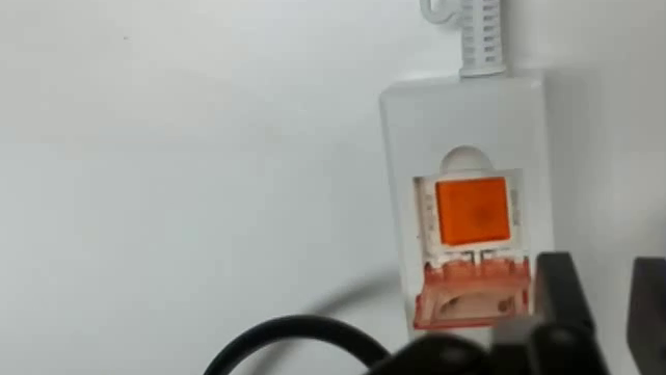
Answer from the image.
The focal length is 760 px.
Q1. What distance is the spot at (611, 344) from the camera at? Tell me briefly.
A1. Measured from the camera, the spot at (611, 344) is 270 millimetres away.

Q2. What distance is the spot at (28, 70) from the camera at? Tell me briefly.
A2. Measured from the camera, the spot at (28, 70) is 302 millimetres away.

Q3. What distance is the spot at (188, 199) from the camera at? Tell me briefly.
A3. Measured from the camera, the spot at (188, 199) is 299 millimetres away.

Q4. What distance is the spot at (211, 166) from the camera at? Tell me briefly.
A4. Measured from the camera, the spot at (211, 166) is 293 millimetres away.

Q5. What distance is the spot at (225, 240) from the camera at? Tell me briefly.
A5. Measured from the camera, the spot at (225, 240) is 299 millimetres away.

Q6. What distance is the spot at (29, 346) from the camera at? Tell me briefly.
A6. Measured from the camera, the spot at (29, 346) is 331 millimetres away.

